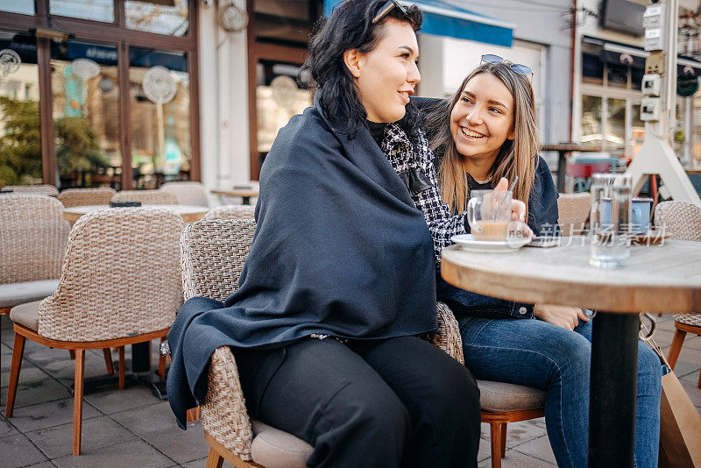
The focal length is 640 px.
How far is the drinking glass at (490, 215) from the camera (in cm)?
151.9
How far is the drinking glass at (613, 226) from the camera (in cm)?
139.1
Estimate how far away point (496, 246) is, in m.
1.469
